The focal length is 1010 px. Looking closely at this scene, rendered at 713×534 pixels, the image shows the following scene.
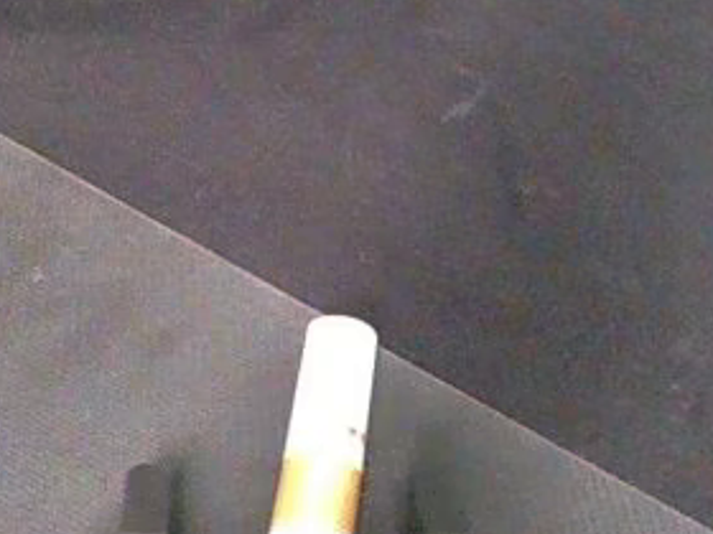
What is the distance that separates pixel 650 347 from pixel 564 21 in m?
0.096

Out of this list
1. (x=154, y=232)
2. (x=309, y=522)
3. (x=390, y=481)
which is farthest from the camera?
(x=154, y=232)

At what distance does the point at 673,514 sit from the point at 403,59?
0.404ft

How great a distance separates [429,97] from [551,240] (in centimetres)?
4.8

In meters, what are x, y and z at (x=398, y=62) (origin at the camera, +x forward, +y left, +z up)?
(0.256, -0.010, 0.053)

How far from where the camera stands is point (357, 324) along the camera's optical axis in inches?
7.85

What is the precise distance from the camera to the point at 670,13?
0.277 meters

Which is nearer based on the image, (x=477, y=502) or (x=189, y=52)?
(x=477, y=502)

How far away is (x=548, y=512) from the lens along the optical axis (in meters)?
0.198

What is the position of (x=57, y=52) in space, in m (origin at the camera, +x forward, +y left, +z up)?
(0.243, 0.075, 0.054)

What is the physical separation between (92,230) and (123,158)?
0.070 ft

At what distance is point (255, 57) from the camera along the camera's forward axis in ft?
0.821

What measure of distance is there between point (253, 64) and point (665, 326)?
11.4cm

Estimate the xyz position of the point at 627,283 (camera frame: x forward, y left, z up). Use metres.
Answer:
(0.229, -0.059, -0.003)

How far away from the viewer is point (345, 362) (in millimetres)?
192

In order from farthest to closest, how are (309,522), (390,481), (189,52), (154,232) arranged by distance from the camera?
(189,52), (154,232), (390,481), (309,522)

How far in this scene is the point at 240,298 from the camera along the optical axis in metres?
0.212

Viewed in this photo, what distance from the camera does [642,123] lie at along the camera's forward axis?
10.02 inches

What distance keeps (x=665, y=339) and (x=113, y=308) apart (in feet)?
0.384

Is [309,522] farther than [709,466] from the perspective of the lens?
No

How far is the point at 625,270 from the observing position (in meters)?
0.231

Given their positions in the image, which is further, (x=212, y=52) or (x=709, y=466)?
(x=212, y=52)

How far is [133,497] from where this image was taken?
6.86 inches
